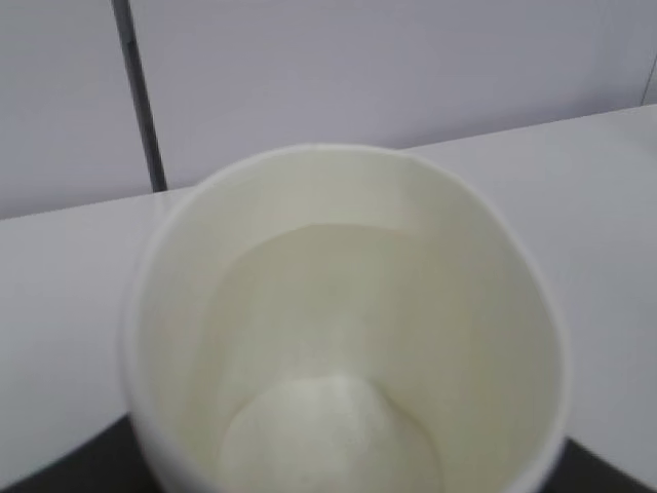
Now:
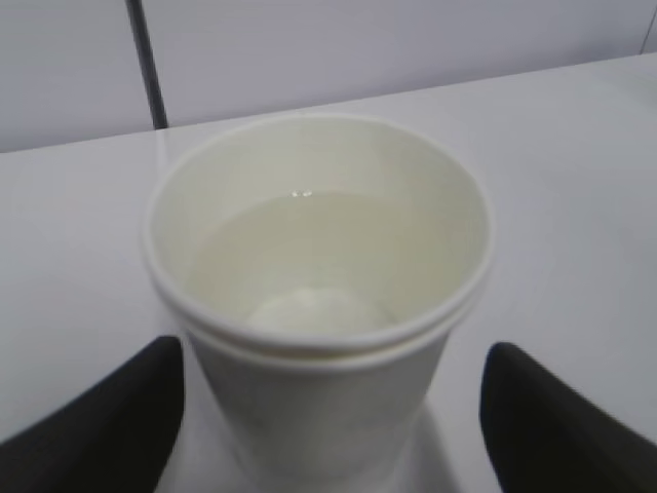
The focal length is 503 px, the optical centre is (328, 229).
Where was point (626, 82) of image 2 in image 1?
[632, 134]
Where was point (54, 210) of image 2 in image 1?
[46, 283]
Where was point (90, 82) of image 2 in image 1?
[87, 146]
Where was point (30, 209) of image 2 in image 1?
[20, 282]
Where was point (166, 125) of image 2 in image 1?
[165, 187]
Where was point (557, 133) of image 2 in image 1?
[567, 189]
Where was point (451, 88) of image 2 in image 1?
[454, 143]
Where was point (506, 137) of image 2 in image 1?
[514, 194]
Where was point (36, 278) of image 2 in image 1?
[22, 364]
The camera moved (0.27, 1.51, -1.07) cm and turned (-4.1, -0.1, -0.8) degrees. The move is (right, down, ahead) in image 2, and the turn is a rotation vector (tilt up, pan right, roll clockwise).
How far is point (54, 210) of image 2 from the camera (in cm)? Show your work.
In image 1: (46, 283)
Lens distortion: small
Corrected for the turn = (46, 283) rotated by (4.1, 0.1, 0.8) degrees = (48, 243)
Parallax in y = 243 - 210 = 33 px
Pixels from centre = 243 - 229 = 14 px
Depth = (focal length * move down - pixels from centre * move ahead) / parallax = (503 * 1.51 - 14 * (-1.07)) / 33 = (759.53 - (-14.98)) / 33 = 774.51 / 33 = 23.5 cm
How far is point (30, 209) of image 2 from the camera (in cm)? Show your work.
In image 1: (20, 282)
Lens distortion: small
Corrected for the turn = (20, 282) rotated by (4.1, 0.1, 0.8) degrees = (22, 242)
Parallax in y = 242 - 209 = 33 px
Pixels from centre = 242 - 229 = 13 px
Depth = (focal length * move down - pixels from centre * move ahead) / parallax = (503 * 1.51 - 13 * (-1.07)) / 33 = (759.53 - (-13.91)) / 33 = 773.44 / 33 = 23.4 cm
